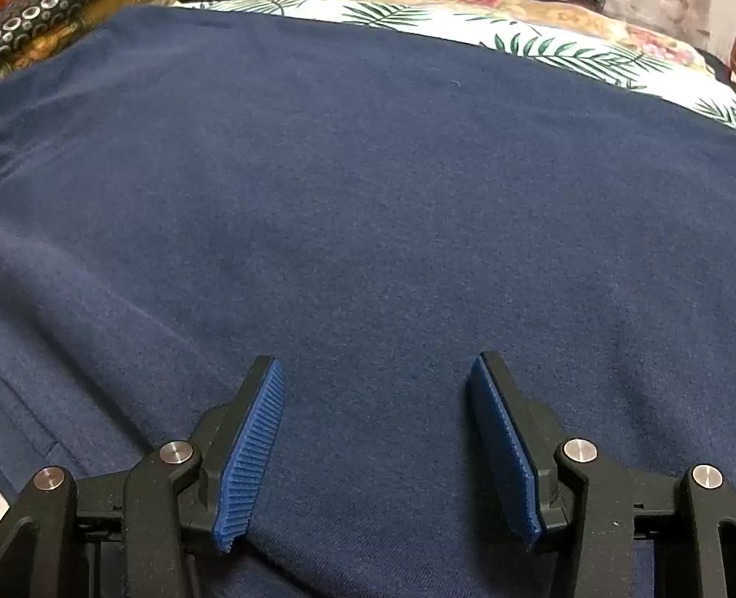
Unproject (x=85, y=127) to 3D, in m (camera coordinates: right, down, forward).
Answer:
(-0.177, -0.101, 0.223)

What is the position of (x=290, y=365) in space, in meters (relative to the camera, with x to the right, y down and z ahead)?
(-0.023, 0.019, 0.129)

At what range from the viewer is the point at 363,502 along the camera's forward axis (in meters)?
0.105

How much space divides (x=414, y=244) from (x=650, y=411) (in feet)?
0.319

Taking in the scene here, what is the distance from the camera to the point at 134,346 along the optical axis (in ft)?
0.416

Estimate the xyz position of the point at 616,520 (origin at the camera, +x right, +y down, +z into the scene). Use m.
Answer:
(0.040, 0.038, 0.060)

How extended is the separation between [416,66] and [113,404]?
233 mm

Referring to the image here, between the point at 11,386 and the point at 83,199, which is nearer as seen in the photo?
the point at 11,386

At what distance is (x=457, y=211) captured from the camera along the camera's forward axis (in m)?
0.165

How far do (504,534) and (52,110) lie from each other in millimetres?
339

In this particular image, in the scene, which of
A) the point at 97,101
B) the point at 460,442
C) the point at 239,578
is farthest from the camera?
the point at 97,101

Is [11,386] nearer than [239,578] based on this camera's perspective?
No

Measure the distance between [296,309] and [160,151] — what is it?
0.420 ft

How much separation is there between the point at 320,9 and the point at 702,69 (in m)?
1.190

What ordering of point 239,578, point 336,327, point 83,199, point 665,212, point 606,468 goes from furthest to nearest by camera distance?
point 83,199, point 665,212, point 336,327, point 239,578, point 606,468

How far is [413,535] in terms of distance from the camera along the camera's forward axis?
0.100 meters

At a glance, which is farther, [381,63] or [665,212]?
[381,63]

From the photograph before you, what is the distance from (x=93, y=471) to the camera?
0.105 meters

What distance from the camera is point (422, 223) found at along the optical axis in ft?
0.532

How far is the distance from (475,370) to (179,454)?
0.247ft

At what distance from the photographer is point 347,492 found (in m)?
0.106

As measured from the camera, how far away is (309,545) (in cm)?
9.8

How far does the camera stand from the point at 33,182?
7.64 inches
